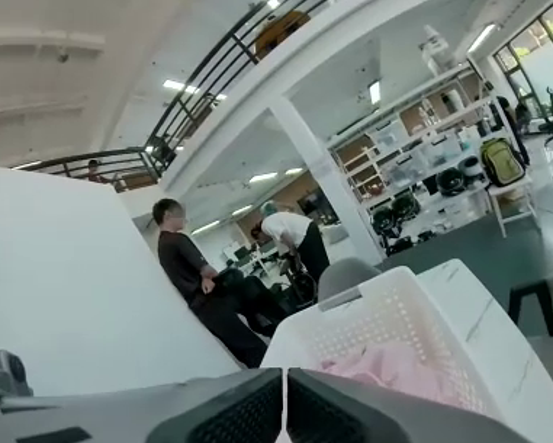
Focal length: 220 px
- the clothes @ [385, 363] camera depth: 21.9cm
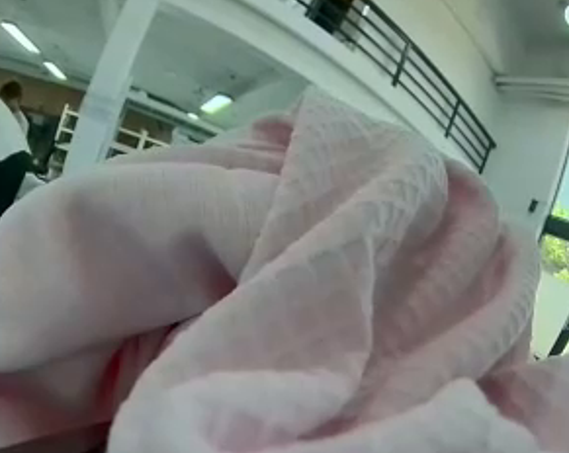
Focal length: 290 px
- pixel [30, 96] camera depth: 522.5cm
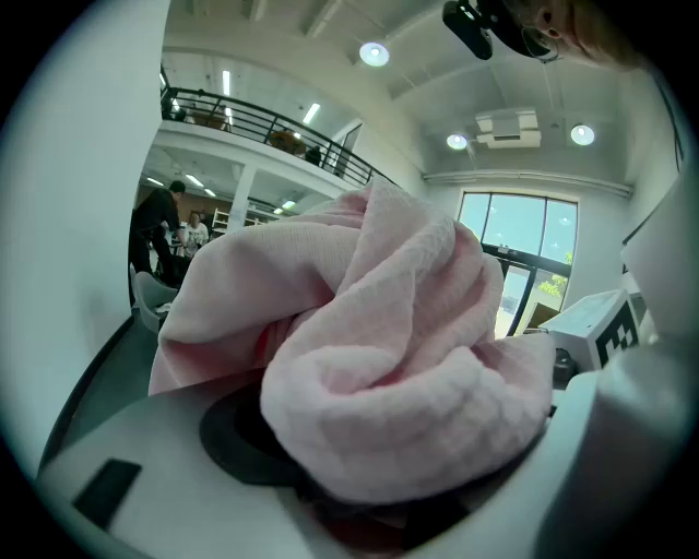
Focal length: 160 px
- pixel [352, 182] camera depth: 381.0cm
